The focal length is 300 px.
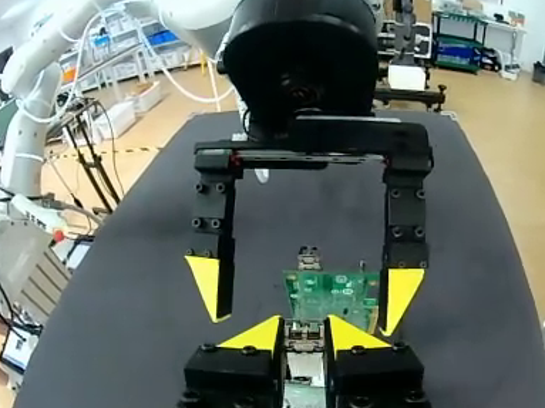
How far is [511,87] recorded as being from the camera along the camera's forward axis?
8.047ft

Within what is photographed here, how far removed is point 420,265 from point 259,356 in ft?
0.30

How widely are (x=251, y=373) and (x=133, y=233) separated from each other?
1.510 feet

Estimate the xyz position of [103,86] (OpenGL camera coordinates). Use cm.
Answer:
(-318.1, 214.0, -459.2)

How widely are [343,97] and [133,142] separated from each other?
2.86 meters

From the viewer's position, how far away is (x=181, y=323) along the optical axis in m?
0.33

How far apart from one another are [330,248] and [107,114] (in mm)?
3324

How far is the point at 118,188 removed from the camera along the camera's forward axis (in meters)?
2.04

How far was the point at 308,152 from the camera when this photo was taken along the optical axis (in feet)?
0.51

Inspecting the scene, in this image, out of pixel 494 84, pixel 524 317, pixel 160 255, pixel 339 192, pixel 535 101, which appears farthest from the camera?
pixel 494 84

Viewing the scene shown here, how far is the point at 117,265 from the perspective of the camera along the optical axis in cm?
42.5

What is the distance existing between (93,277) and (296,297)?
374mm

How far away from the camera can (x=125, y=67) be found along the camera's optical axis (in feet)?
13.50

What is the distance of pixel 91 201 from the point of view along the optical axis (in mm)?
1984

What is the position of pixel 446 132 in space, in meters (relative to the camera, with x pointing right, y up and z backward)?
(0.361, 0.155, -0.547)

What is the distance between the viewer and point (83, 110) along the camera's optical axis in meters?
1.24

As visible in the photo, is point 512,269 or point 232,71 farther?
point 512,269

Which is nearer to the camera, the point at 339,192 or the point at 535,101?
the point at 339,192

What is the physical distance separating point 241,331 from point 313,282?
16.6 cm

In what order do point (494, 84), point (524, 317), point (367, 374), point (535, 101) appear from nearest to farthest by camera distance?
point (367, 374), point (524, 317), point (535, 101), point (494, 84)

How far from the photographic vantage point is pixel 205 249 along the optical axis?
0.535 ft

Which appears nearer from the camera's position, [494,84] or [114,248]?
[114,248]

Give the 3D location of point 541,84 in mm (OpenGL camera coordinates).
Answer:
(3452, 1656, -2525)
